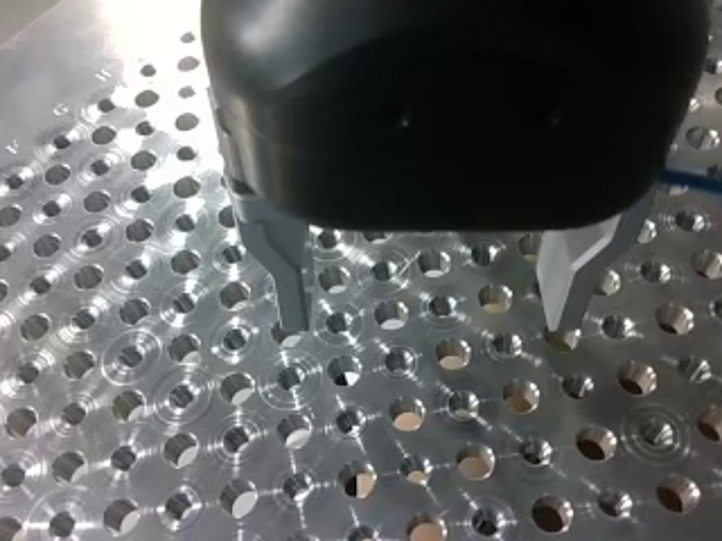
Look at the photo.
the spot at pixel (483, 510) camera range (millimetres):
156
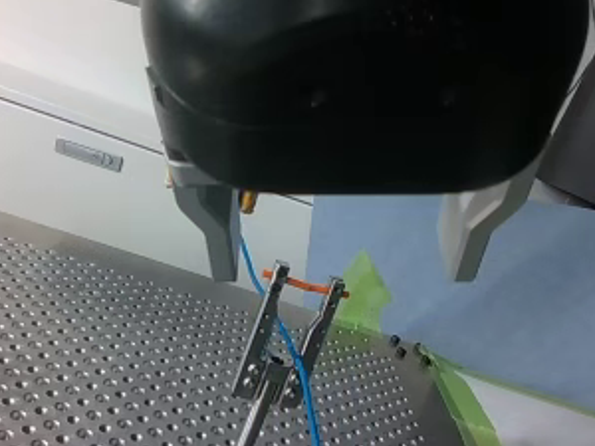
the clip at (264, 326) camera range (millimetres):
253
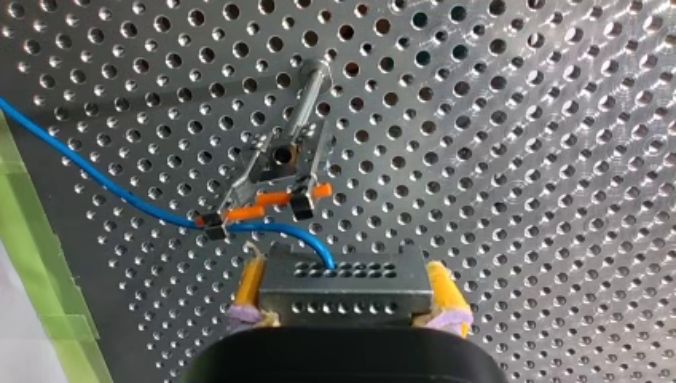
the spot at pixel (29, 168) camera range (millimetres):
314
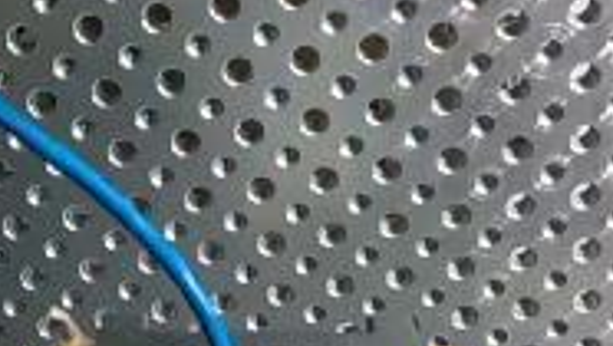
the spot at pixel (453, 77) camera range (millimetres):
299
